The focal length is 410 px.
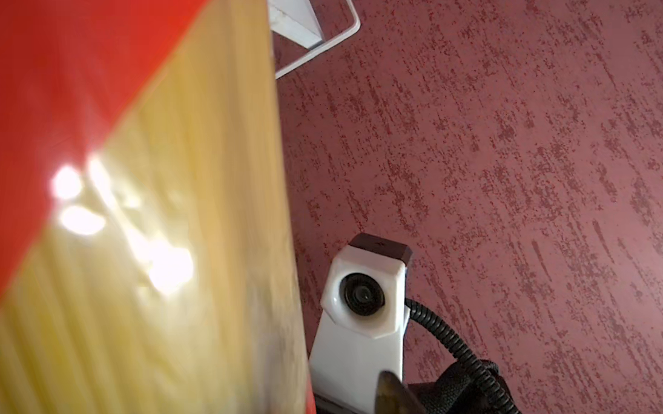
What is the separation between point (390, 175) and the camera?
2.613 ft

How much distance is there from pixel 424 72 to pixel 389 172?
0.181 meters

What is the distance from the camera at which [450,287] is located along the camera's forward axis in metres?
0.788

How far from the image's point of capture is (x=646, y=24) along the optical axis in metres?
0.679

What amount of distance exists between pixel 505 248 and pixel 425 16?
405 mm

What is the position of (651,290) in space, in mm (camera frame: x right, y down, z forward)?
(464, 109, 713)

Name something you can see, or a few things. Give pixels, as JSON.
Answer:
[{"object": "red pack", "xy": [36, 118]}]

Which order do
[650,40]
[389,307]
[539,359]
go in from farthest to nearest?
1. [539,359]
2. [650,40]
3. [389,307]

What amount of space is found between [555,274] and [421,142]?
0.286 metres

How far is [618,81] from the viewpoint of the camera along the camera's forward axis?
2.279 feet

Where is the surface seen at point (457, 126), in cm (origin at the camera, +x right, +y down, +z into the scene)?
(21.5, -13.7, 75.8)

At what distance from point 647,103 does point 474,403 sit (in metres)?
0.615

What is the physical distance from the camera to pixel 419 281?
80.0cm

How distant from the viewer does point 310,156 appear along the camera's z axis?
83.4 centimetres

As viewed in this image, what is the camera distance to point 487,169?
29.65 inches

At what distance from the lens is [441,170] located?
77.3 cm

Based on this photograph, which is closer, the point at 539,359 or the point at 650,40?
the point at 650,40
